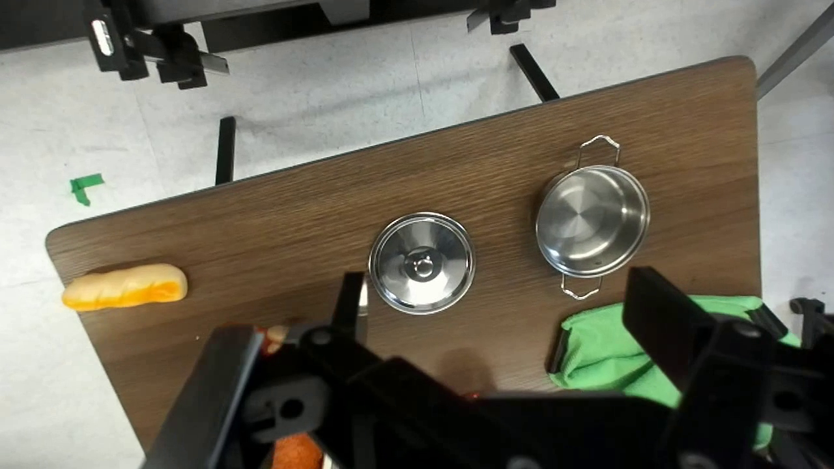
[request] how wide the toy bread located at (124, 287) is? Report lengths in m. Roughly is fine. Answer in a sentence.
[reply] The real width of the toy bread located at (124, 287) is roughly 0.03 metres.
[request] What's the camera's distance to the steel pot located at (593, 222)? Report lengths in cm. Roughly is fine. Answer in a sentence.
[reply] Relative to the camera, the steel pot located at (593, 222) sits at a depth of 45 centimetres.
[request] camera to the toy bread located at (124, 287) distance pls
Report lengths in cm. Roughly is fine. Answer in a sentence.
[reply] The toy bread located at (124, 287) is at a depth of 41 centimetres.
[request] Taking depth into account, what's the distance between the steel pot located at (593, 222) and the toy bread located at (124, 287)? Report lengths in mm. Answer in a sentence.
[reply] The steel pot located at (593, 222) and the toy bread located at (124, 287) sit about 422 millimetres from each other.
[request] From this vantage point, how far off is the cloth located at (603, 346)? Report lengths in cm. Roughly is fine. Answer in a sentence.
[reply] From the lens, the cloth located at (603, 346) is about 48 centimetres away.
